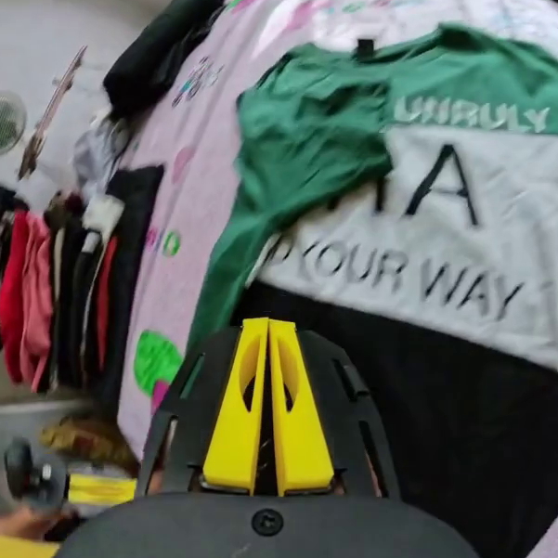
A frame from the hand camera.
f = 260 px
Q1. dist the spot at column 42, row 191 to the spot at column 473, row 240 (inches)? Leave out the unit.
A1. 88.6

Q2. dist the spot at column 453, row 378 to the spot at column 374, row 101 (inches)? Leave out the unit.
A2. 13.2

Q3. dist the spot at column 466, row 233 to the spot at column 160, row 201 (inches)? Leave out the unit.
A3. 24.9

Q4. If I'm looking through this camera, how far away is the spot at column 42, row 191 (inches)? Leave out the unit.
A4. 52.7

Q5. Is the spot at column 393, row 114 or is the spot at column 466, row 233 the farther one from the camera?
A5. spot at column 393, row 114

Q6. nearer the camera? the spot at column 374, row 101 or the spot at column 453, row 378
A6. spot at column 453, row 378

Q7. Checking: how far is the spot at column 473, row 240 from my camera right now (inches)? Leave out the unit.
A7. 8.4

